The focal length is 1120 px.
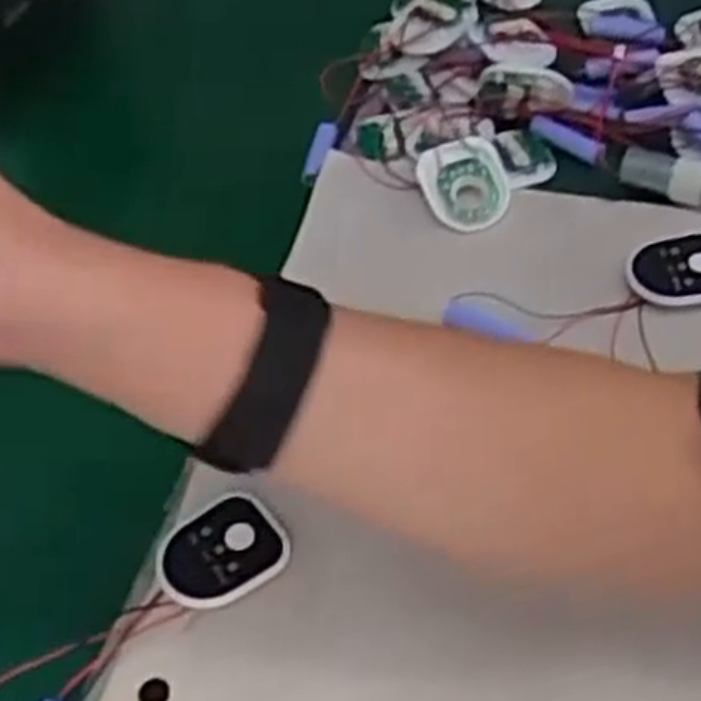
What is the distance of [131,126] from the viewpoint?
1095 millimetres

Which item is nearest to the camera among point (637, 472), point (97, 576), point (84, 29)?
point (637, 472)

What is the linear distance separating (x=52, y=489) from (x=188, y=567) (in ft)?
0.285

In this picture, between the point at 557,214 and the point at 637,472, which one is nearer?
the point at 637,472

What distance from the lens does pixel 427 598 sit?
524mm

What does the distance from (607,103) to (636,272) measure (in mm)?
138

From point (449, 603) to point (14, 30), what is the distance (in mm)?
608

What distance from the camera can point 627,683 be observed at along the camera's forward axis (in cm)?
49.3

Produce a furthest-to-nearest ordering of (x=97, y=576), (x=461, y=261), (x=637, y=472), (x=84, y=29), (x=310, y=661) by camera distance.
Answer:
(x=84, y=29) > (x=461, y=261) > (x=97, y=576) > (x=310, y=661) > (x=637, y=472)

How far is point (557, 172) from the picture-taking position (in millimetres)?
681

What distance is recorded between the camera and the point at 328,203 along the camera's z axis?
0.667 metres

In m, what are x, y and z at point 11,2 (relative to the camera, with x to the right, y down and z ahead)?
(-0.261, -0.268, 0.869)

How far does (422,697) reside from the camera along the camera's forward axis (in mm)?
505

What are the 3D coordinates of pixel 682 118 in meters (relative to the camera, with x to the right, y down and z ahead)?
(0.203, -0.142, 0.676)

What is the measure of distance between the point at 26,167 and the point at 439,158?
0.534m

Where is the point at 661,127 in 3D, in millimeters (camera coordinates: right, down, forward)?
(194, -139, 689)

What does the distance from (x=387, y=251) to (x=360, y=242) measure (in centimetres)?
1.7

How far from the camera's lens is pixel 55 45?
94.5 centimetres

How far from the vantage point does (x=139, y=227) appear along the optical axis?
3.948 feet

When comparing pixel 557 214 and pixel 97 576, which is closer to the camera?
pixel 97 576

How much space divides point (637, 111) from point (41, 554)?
0.435 meters

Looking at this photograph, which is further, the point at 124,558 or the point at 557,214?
the point at 557,214

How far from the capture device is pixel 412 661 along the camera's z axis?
513 millimetres
